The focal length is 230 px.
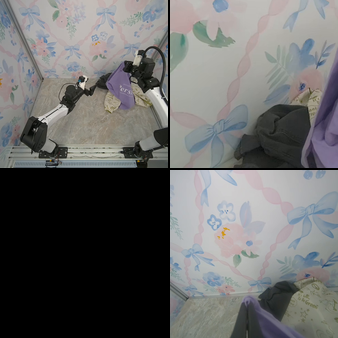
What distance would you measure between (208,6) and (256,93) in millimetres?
228

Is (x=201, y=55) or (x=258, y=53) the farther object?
(x=258, y=53)

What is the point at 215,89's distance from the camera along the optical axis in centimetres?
53.0

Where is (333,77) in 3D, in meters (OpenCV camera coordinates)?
(0.104, -0.007, 0.286)

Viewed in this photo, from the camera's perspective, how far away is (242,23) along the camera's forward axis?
510 mm

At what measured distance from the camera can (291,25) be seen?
580 mm

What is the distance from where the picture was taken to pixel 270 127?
506 mm

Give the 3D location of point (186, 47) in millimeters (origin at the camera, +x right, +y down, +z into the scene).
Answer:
(-118, -67, 469)

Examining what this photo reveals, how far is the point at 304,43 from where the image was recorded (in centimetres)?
62.5

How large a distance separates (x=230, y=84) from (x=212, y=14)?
0.150 metres

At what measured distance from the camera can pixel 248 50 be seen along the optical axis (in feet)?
1.766

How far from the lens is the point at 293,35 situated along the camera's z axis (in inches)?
23.40

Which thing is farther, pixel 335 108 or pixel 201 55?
pixel 201 55

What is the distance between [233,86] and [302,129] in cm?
18.0

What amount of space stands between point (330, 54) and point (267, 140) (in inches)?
14.23

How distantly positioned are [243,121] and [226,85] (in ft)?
0.353

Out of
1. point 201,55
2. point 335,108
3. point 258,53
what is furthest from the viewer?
point 258,53

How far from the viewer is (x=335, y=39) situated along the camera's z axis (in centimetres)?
69.1

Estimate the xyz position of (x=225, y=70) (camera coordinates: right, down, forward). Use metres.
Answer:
(-0.056, -0.030, 0.528)

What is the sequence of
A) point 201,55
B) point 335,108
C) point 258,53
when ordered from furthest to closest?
point 258,53, point 201,55, point 335,108

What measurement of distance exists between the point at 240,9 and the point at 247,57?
0.105 m

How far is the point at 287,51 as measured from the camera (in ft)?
1.975
